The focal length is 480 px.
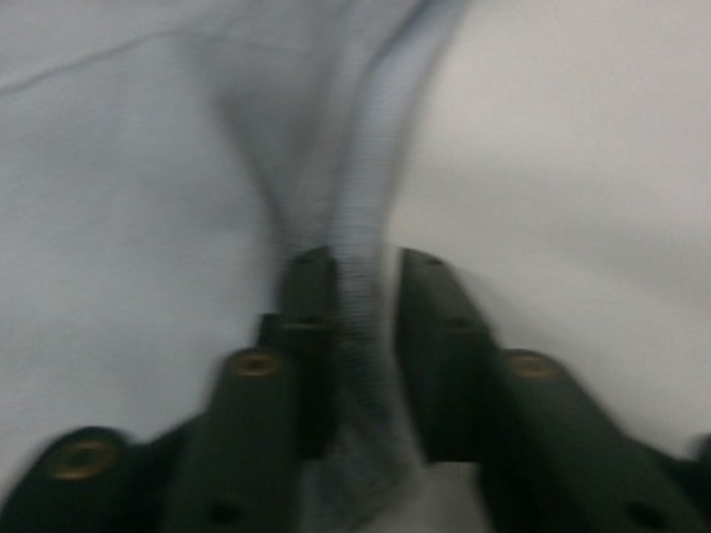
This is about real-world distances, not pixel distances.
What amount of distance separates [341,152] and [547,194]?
53mm

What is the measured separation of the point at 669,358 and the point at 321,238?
0.084 meters

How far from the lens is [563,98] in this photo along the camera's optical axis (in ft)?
0.435

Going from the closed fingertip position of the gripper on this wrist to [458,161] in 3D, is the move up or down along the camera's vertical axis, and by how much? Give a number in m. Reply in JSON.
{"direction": "up", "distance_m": 0.033}

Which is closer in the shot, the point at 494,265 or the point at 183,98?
the point at 494,265

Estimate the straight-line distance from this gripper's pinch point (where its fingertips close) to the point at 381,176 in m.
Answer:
0.029

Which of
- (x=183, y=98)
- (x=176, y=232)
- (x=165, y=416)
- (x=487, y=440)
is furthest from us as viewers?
(x=183, y=98)

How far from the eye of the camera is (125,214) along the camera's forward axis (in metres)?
0.123

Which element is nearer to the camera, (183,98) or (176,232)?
(176,232)

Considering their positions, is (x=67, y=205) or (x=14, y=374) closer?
(x=14, y=374)

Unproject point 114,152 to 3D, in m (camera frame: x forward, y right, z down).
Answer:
(0.132, -0.069, -0.033)

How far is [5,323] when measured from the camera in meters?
0.105

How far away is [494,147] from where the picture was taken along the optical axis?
13.0 cm

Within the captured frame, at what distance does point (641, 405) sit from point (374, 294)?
2.24 inches

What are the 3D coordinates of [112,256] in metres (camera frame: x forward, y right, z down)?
(0.117, -0.061, -0.003)

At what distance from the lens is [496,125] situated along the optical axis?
131mm

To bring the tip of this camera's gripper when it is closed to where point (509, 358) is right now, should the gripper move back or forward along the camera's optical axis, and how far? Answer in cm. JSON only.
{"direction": "back", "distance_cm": 3.9}

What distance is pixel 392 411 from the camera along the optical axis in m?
0.096

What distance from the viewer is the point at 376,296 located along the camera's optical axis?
0.102m

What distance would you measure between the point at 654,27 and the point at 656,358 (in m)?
0.091

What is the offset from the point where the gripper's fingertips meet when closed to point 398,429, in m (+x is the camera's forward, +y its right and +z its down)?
(-0.017, 0.009, 0.026)

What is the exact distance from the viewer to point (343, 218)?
0.116 metres

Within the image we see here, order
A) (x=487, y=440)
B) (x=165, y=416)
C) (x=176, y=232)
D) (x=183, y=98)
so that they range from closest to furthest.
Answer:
(x=487, y=440) < (x=165, y=416) < (x=176, y=232) < (x=183, y=98)

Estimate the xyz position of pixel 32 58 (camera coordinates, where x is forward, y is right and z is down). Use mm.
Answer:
(146, -104, -67)

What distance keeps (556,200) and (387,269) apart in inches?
2.00

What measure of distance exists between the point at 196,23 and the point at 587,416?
156 mm

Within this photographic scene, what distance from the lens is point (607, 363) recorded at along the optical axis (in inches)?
4.38
